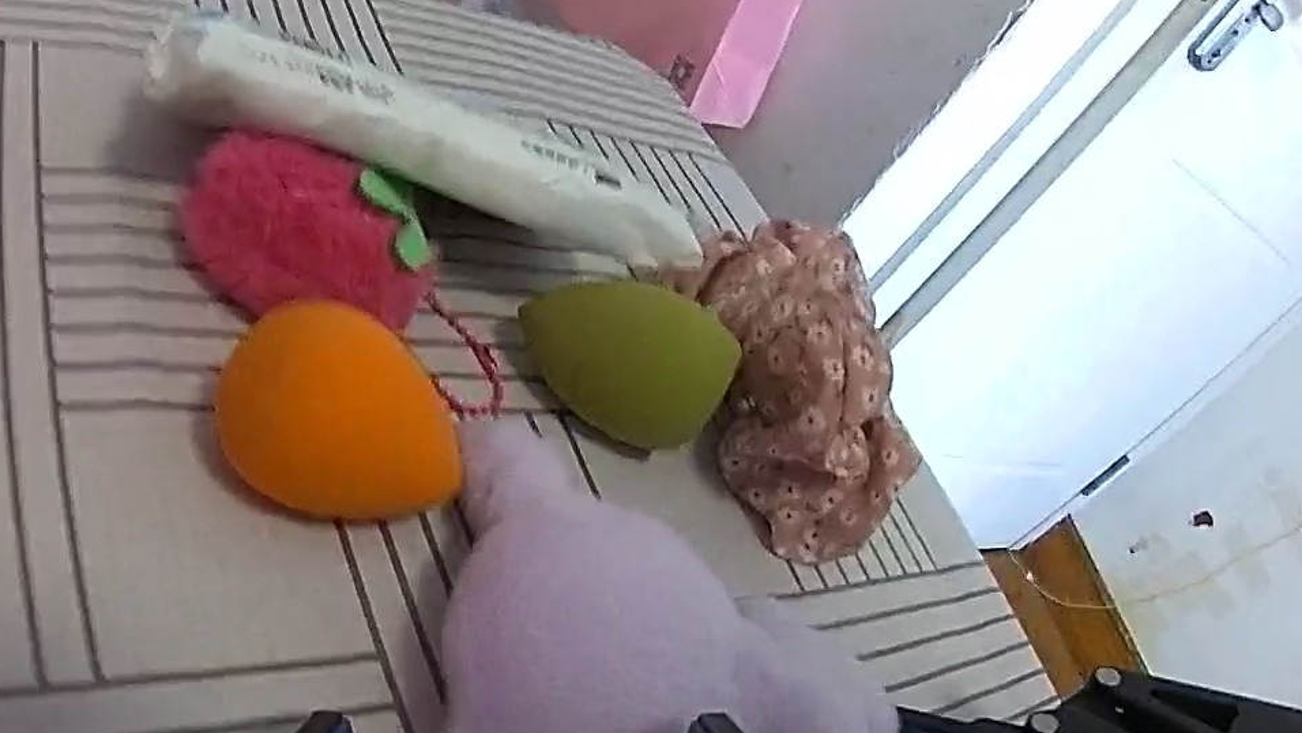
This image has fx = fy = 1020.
Question: After turning the image 90 degrees counterclockwise, is the pink strawberry plush below or above the green sponge egg at pixel (628, 361)?
A) above B) below
Answer: B

Question: Setting something down next to the lilac plush toy but not between the lilac plush toy and the floral scrunchie, which side of the lilac plush toy should it go, right or left?
A) left B) right
Answer: A

Question: When a scanner sweeps this picture from top to bottom, does it reach the pink strawberry plush later than the orange sponge egg at pixel (331, 412)?
A) yes B) no
Answer: B

Question: An arrow in the image starts at the white packet at pixel (410, 130) and ends at the floral scrunchie. Ignoring vertical movement, which way does it point, left or right?
A) right B) left
Answer: A

Question: Counting pixel columns from the left edge, does the pink strawberry plush come before the middle column?
A) no B) yes
Answer: B

Question: If the arms must not cross, with one working from the image's left and the other from its right, which object goes to the left arm, the white packet at pixel (410, 130) or the green sponge egg at pixel (628, 361)?
A) the green sponge egg B) the white packet
Answer: B

